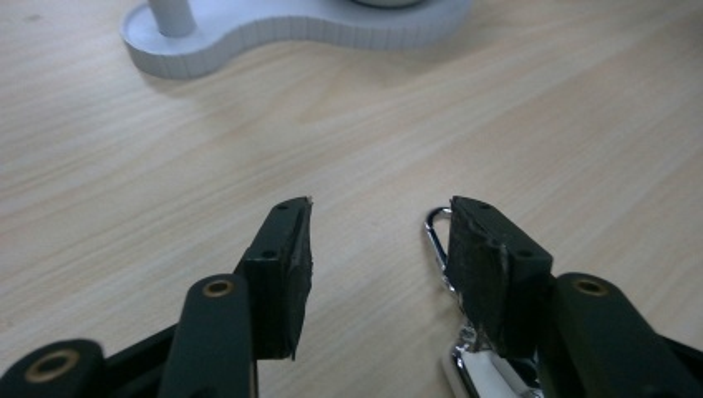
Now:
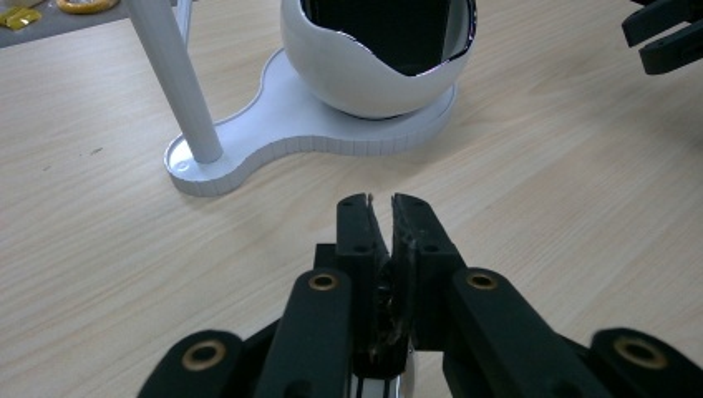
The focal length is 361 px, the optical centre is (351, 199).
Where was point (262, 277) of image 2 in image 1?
[242, 170]
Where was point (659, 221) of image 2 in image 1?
[695, 139]
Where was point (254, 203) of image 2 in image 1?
[234, 89]
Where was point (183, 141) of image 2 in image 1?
[146, 9]
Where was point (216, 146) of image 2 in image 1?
[188, 18]
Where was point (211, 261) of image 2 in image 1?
[178, 148]
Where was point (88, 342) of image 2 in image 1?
[17, 231]
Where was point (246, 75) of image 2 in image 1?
out of view
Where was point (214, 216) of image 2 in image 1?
[184, 100]
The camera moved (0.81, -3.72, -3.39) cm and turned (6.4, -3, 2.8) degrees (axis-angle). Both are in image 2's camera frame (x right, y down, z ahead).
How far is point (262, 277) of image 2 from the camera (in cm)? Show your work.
Match in image 1: (242, 170)
Lens distortion: small
With the camera's turn undone = (242, 170) rotated by (-6.4, 3, -2.8) degrees = (262, 215)
Parallax in y = 215 - 277 = -62 px
Pixels from centre = 215 - 199 = 16 px
Depth = (focal length * move down - pixels from centre * move ahead) / parallax = (361 * (-3.72) - 16 * (-3.39)) / (-62) = (-1342.92 - (-54.24)) / (-62) = -1288.68 / (-62) = 20.8 cm
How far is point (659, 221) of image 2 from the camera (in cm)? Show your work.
Match in image 1: (695, 139)
Lens distortion: small
With the camera's turn undone = (695, 139) rotated by (-6.4, 3, -2.8) degrees = (725, 160)
Parallax in x = 725 - 659 = 66 px
Pixels from centre = 725 - 351 = 374 px
Depth = (focal length * move right - pixels from centre * move ahead) / parallax = (361 * 0.81 - 374 * (-3.39)) / 66 = (292.41 - (-1267.86)) / 66 = 1560.27 / 66 = 23.6 cm
